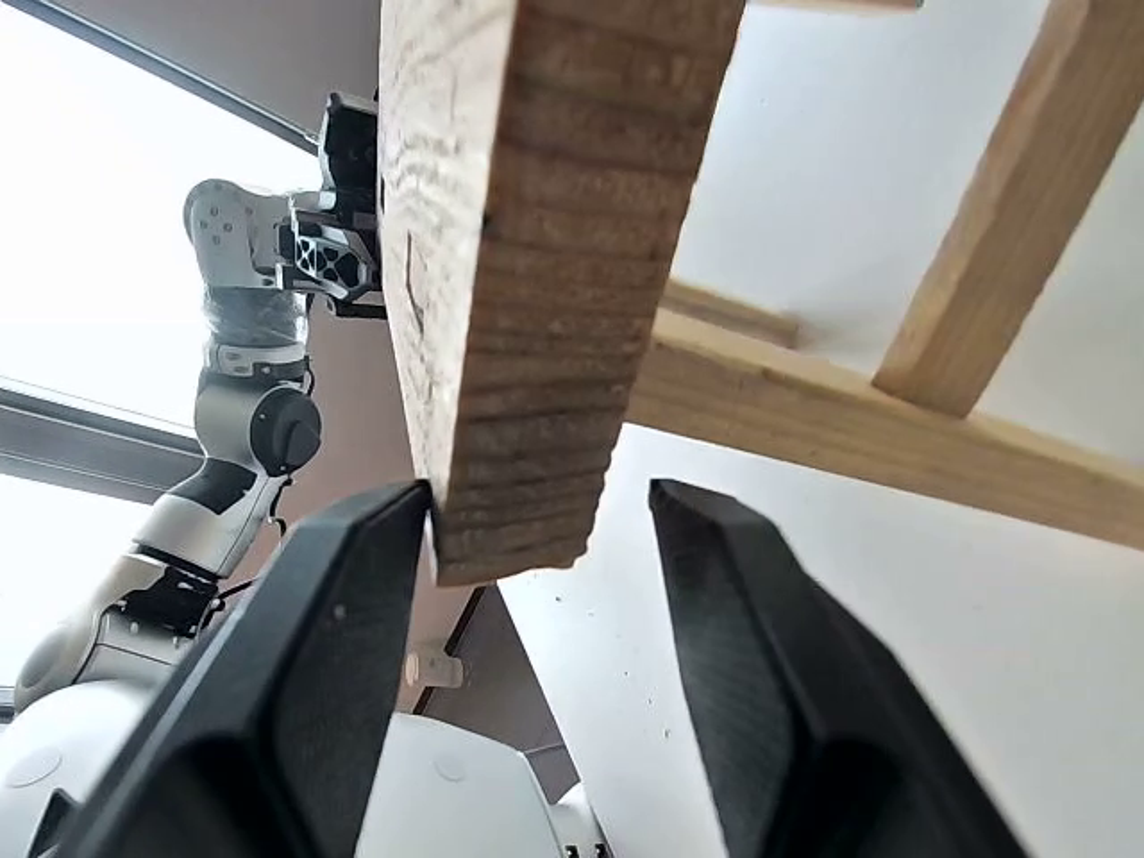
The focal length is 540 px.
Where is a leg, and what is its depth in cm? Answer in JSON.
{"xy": [1021, 195], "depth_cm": 10.4}
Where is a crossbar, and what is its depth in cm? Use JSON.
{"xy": [860, 419], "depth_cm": 11.4}
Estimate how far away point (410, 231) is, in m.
0.12
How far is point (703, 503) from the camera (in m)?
0.09
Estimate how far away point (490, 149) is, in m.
0.07
